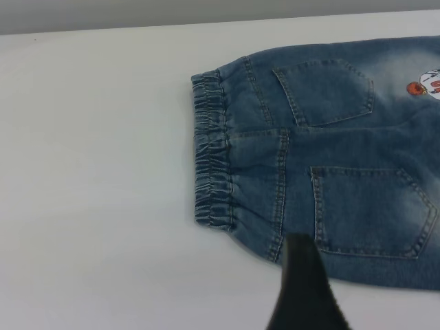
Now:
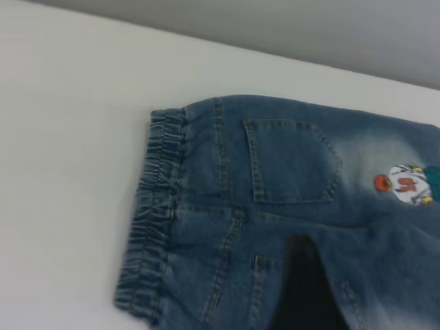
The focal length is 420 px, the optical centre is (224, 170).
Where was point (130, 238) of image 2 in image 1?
[197, 170]
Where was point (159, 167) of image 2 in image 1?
[208, 116]
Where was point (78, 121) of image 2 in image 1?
[135, 102]
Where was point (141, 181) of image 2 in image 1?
[195, 130]
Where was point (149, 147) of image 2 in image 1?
[196, 104]
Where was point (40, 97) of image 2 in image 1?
[102, 92]
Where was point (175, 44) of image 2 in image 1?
[200, 31]
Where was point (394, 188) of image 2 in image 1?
[428, 90]
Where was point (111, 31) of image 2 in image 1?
[145, 34]
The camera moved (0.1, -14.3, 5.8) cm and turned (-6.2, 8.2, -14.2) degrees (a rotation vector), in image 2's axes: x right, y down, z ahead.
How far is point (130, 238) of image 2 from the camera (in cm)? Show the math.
Match in image 1: (197, 170)
Lens distortion: small
With the camera's turn undone = (197, 170) rotated by (6.2, -8.2, 14.2) degrees = (142, 110)
Parallax in y = 110 - 238 = -128 px
Pixels from centre = 110 - 170 = -60 px
Depth = (focal length * move down - pixels from centre * move ahead) / parallax = (420 * (-14.3) - (-60) * 5.8) / (-128) = (-6006 - (-348)) / (-128) = -5658 / (-128) = 44.2 cm
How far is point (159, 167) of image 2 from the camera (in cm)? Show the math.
Match in image 1: (208, 116)
Lens distortion: small
With the camera's turn undone = (208, 116) rotated by (6.2, -8.2, 14.2) degrees = (167, 58)
Parallax in y = 58 - 167 = -109 px
Pixels from centre = 58 - 170 = -112 px
Depth = (focal length * move down - pixels from centre * move ahead) / parallax = (420 * (-14.3) - (-112) * 5.8) / (-109) = (-6006 - (-649.6)) / (-109) = -5356.4 / (-109) = 49.1 cm
